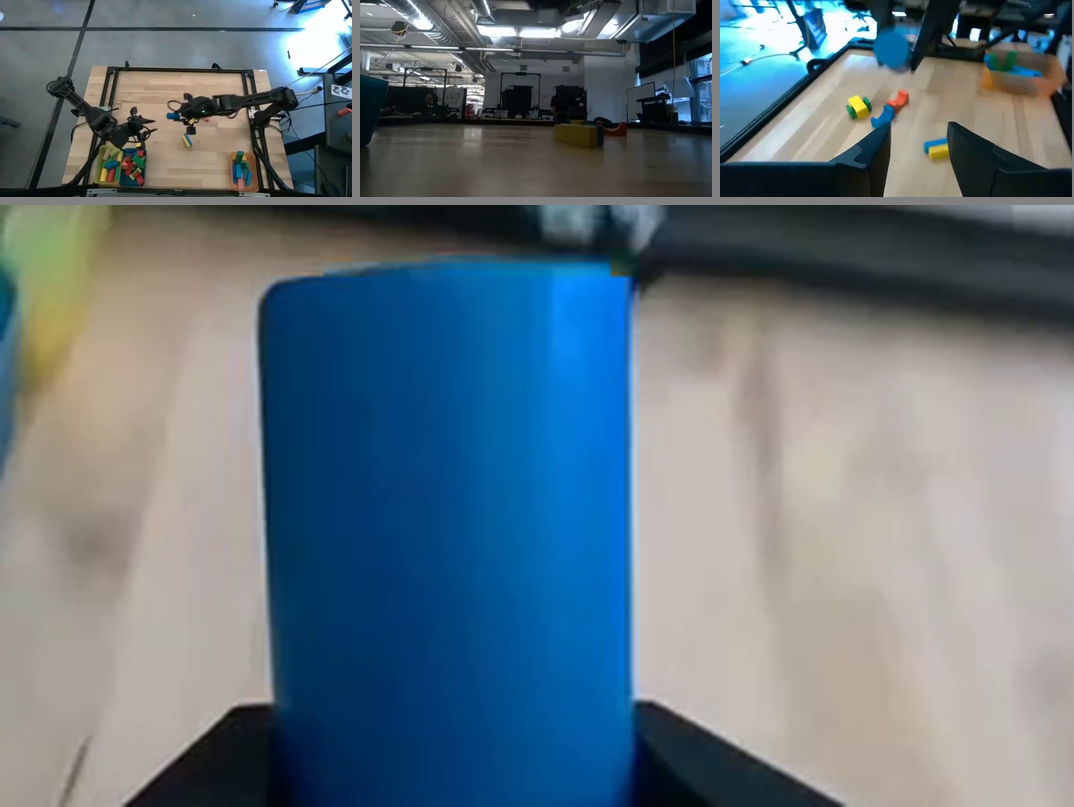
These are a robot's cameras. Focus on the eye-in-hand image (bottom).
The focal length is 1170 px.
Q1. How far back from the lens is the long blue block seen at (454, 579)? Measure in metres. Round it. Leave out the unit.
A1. 0.08

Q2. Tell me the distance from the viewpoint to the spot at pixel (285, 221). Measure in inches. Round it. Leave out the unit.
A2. 21

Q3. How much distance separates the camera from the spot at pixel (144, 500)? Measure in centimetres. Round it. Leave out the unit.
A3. 42

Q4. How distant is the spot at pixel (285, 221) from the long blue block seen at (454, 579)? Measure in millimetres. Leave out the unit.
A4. 490

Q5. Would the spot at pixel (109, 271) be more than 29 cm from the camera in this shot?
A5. yes

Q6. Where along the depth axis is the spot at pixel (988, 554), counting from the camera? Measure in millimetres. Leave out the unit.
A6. 513

